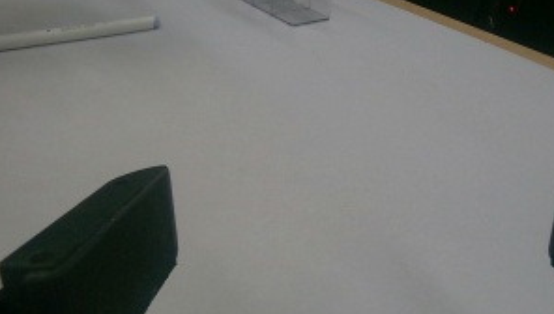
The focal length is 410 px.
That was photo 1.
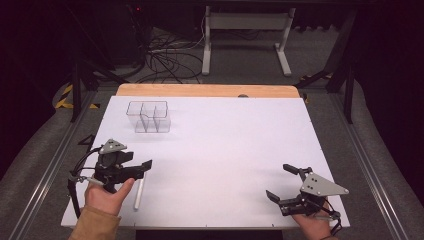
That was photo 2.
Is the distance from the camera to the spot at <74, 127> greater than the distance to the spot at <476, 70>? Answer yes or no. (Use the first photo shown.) no
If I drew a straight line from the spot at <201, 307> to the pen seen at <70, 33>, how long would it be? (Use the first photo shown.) approx. 32.4 centimetres
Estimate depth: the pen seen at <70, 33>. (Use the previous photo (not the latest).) approx. 39.5 centimetres
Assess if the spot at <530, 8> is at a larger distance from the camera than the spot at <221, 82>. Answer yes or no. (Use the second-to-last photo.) yes
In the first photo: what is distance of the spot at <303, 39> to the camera approx. 43.4 centimetres
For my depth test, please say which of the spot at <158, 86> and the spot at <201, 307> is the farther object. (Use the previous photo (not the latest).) the spot at <158, 86>
